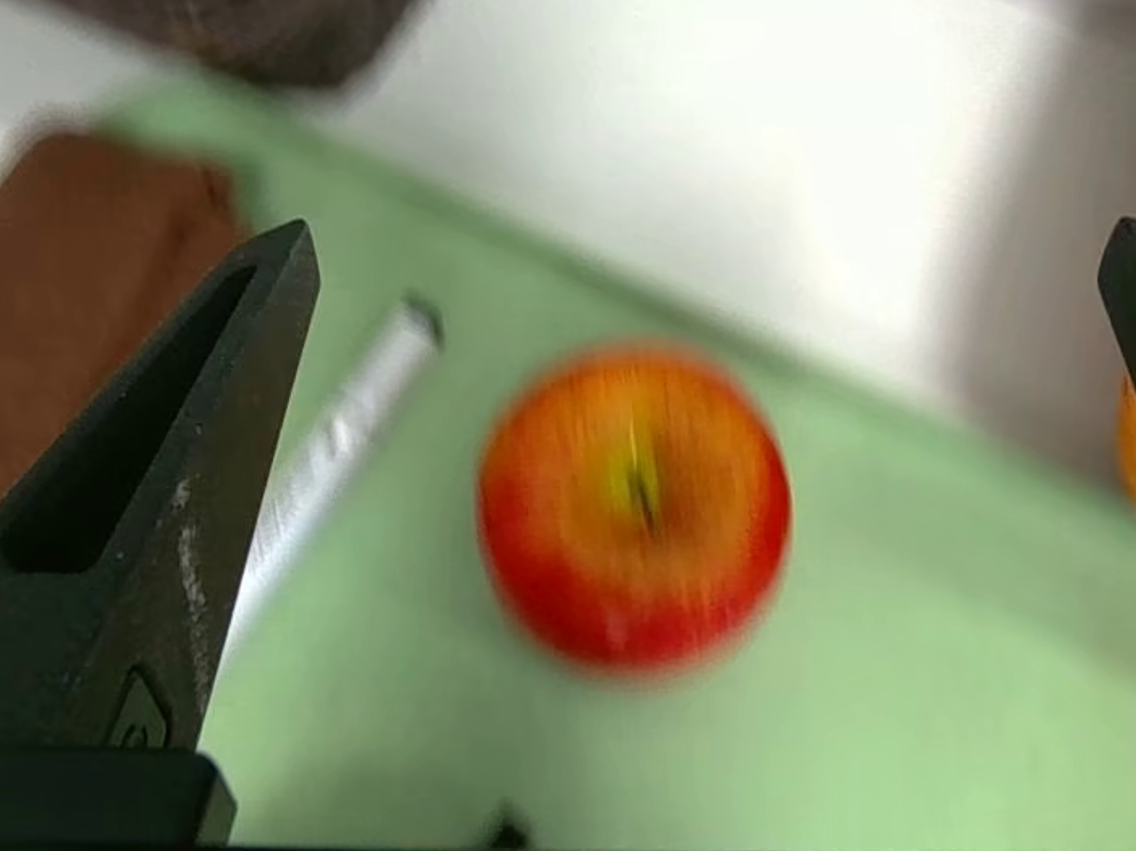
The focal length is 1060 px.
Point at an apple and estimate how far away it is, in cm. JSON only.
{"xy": [631, 480], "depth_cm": 24.5}
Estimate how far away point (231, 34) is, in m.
0.250
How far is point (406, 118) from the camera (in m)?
0.358
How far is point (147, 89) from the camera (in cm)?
35.4
